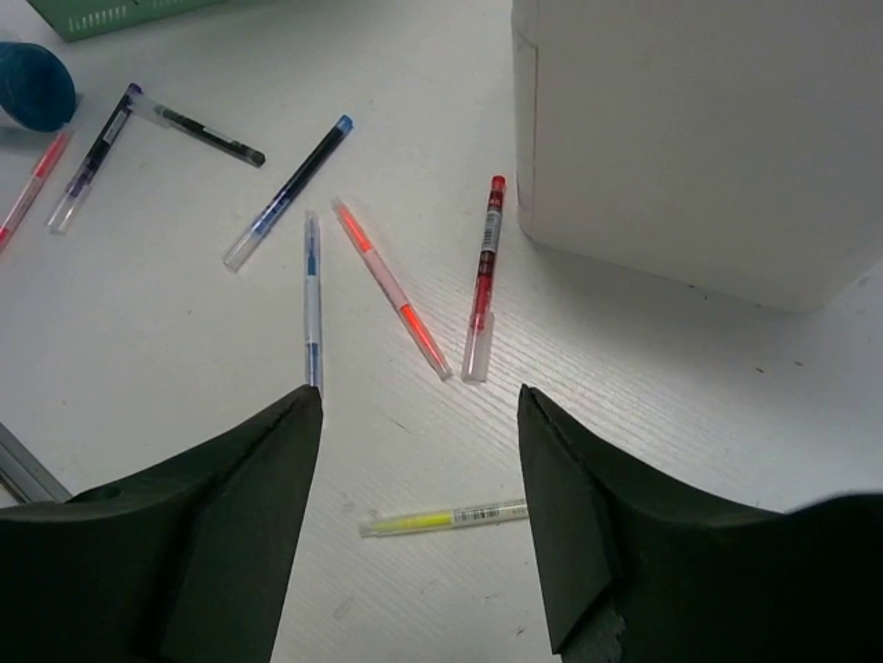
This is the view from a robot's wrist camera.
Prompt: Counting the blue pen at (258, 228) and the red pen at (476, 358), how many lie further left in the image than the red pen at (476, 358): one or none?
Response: one

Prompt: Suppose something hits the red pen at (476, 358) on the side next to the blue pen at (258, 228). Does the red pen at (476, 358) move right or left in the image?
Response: right

